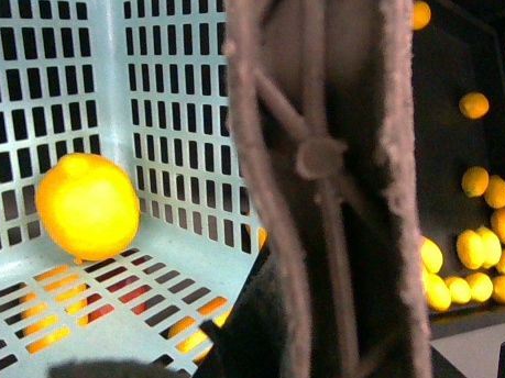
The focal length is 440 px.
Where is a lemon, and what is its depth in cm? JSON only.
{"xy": [85, 197], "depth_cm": 27.6}
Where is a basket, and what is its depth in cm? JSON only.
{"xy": [63, 4], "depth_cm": 30.4}
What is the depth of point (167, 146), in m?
0.317
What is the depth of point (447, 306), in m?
0.836
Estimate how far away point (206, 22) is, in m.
0.269
